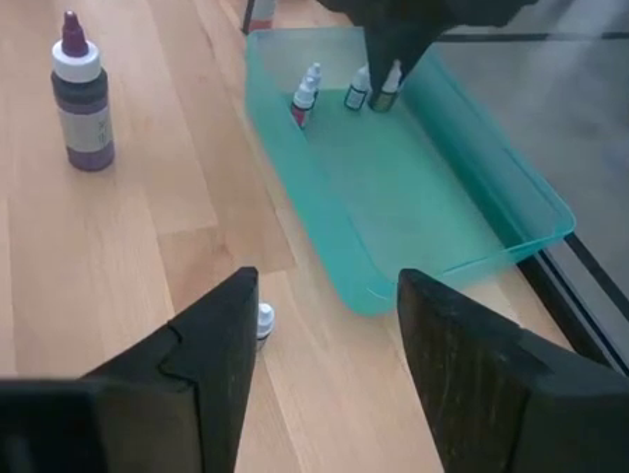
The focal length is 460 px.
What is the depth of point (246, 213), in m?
0.360
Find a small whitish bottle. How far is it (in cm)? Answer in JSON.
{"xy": [359, 88], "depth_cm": 44.3}
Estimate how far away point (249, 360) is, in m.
0.096
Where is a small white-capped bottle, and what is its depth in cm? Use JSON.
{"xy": [304, 97], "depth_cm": 40.2}
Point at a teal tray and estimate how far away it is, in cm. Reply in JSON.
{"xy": [415, 192], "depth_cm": 41.5}
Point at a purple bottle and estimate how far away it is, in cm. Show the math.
Location: (80, 74)
Opposite edges: (54, 93), (107, 88)
Span in pixels = √((107 - 54)² + (93 - 88)²) = 53 px
Physical span ≈ 3.3 cm
Depth = focal length × physical span / span in pixels = 460 × 3.3 / 53 = 28.6 cm
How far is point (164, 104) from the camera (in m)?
0.408
